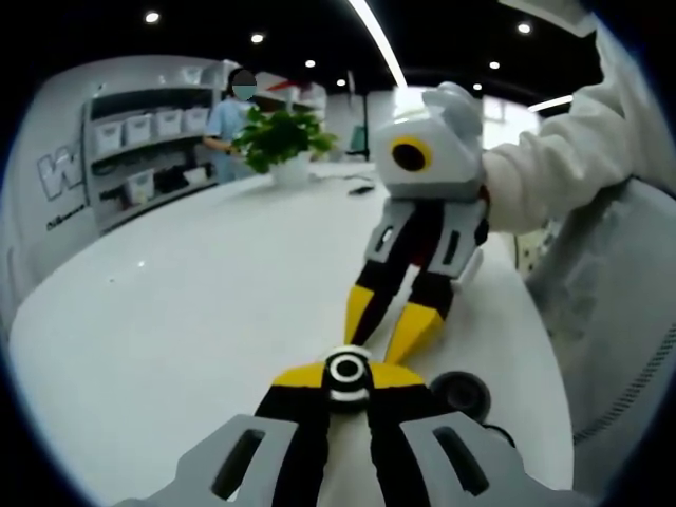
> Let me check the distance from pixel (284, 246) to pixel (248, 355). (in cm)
19.3
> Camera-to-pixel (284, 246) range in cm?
31.8
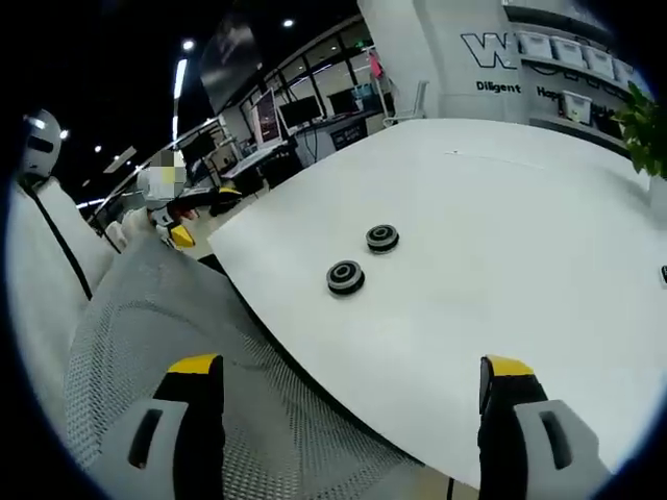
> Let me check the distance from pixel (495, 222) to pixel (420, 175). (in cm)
21.7
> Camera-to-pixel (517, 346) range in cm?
13.5
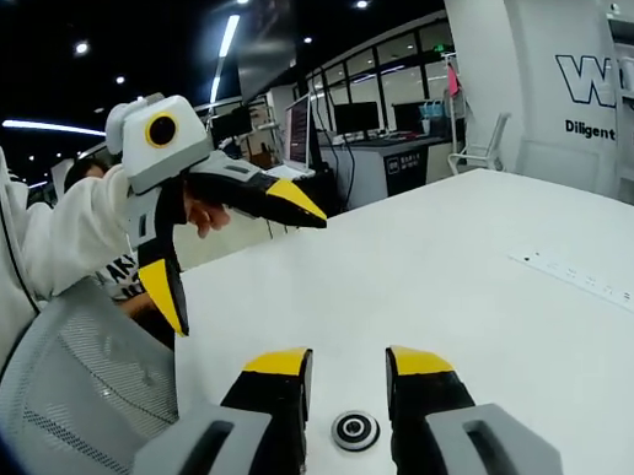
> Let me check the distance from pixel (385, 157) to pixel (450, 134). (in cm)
84.7
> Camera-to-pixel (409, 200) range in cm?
72.5
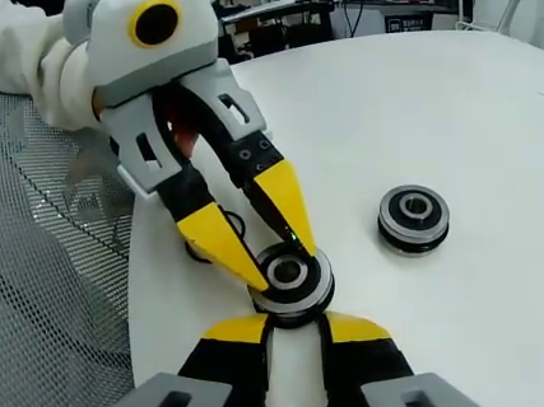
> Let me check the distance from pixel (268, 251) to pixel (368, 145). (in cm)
13.5
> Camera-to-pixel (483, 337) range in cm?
8.8
